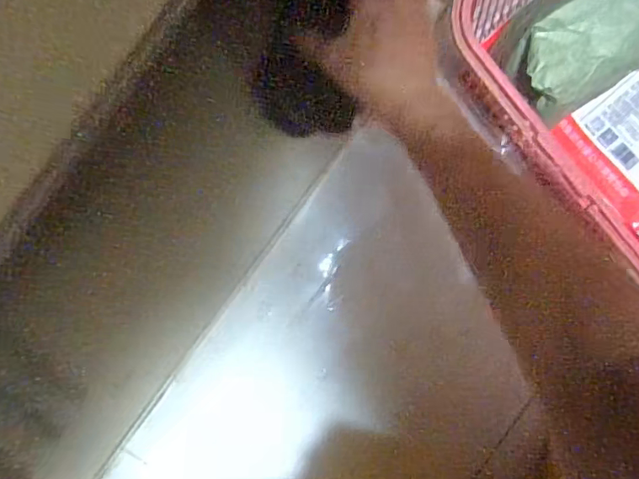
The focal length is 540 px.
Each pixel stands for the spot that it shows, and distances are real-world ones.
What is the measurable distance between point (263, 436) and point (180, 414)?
0.287ft

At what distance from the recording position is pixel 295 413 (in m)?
0.558

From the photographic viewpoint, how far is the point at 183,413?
0.572 meters

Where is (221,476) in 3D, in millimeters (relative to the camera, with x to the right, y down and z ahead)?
(-96, 243, 565)

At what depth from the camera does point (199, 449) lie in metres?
0.569

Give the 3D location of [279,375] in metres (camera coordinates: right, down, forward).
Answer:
(-0.038, 0.141, 0.564)

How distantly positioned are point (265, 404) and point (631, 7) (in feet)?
1.630

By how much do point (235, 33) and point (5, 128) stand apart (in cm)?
16.9

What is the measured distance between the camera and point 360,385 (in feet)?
1.744

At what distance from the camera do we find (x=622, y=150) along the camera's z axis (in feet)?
1.681

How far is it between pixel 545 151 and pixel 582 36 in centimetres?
10.2

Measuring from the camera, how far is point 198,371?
0.574 meters

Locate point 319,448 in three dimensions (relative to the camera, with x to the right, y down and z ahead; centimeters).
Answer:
(0.3, 21.3, 54.7)

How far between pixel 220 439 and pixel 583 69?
491mm

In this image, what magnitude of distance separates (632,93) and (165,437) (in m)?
0.594

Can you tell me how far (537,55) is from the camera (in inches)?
15.83

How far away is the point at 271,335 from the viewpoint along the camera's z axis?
0.564 meters

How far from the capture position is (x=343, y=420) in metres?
0.539
